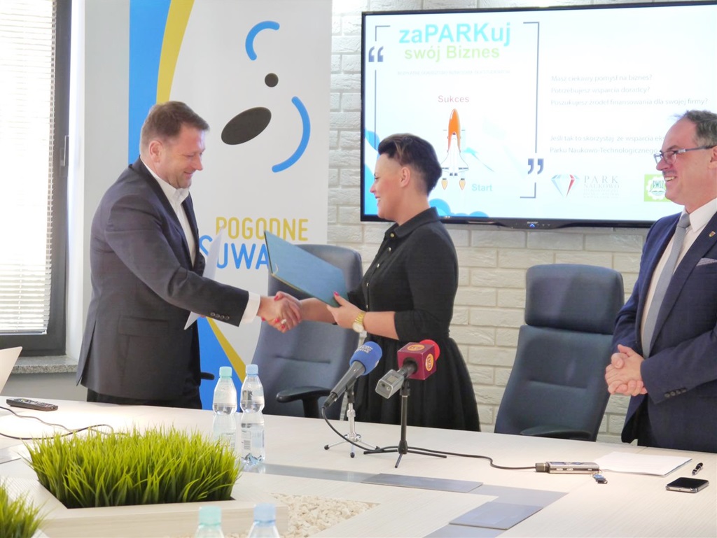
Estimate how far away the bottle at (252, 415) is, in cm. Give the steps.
Endpoints: (252, 364), (252, 465)
Actual size ≈ 25.1 cm
Size in the image = 465 - 364 = 101 px
Focal length ≈ 1740 px
Depth = focal length · actual size / size in the image = 1740 · 25.1 / 101 = 432.4 cm
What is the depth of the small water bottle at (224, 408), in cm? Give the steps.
Endpoints: (225, 366), (223, 442)
Actual size ≈ 18.6 cm
Size in the image = √((225 - 223)² + (442 - 366)²) = 76 px
Depth = focal length · actual size / size in the image = 1740 · 18.6 / 76 = 425.8 cm
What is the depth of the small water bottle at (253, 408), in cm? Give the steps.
Endpoints: (252, 364), (252, 465)
Actual size ≈ 25.1 cm
Size in the image = 465 - 364 = 101 px
Depth = focal length · actual size / size in the image = 1740 · 25.1 / 101 = 432.4 cm
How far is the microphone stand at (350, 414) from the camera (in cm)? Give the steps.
Endpoints: (348, 387), (371, 449)
Actual size ≈ 17.0 cm
Size in the image = √((371 - 348)² + (449 - 387)²) = 66 px
Depth = focal length · actual size / size in the image = 1740 · 17.0 / 66 = 448.2 cm
